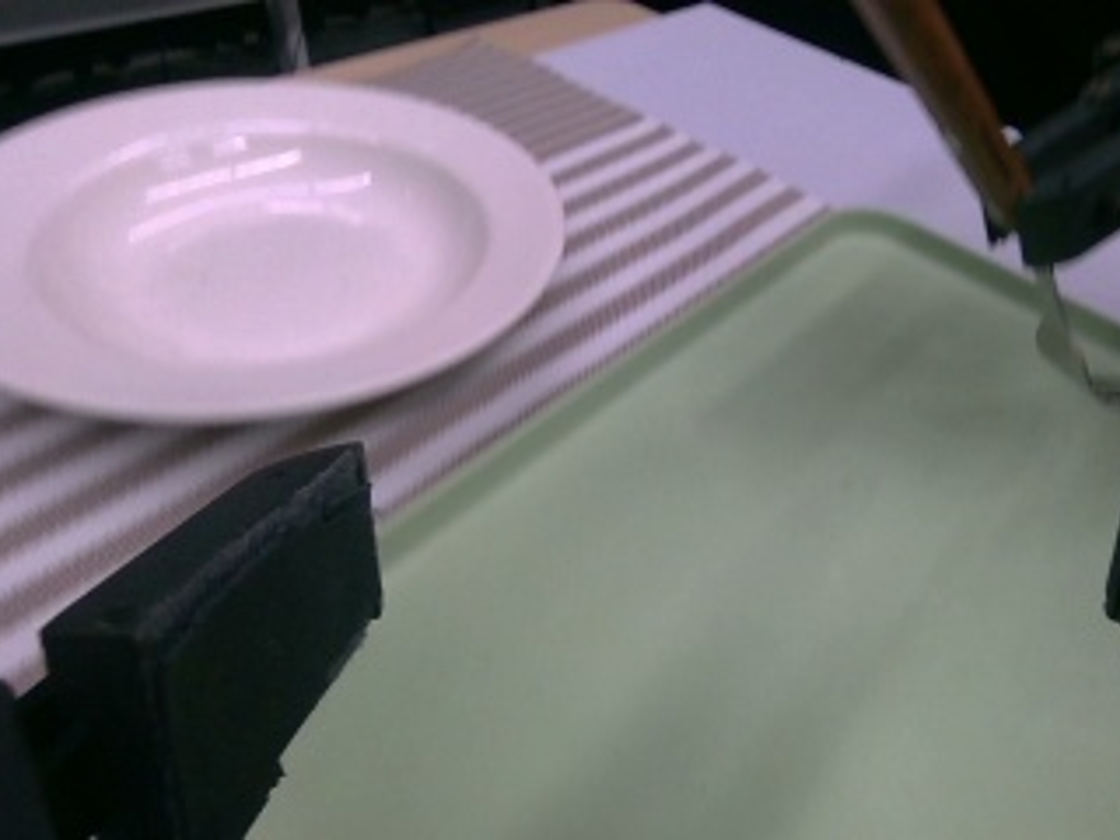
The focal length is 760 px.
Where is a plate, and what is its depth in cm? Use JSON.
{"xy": [236, 253], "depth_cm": 30.1}
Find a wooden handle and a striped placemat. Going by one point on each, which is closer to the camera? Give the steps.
Wooden handle: pixel (936, 47), depth ≈ 16.5 cm
Striped placemat: pixel (64, 488), depth ≈ 22.5 cm
Comparison: 16.5 < 22.5
Closer: wooden handle
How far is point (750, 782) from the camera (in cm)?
19.5
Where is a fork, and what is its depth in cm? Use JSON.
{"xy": [1100, 386], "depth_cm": 32.8}
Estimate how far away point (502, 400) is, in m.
0.274
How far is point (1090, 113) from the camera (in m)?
0.215
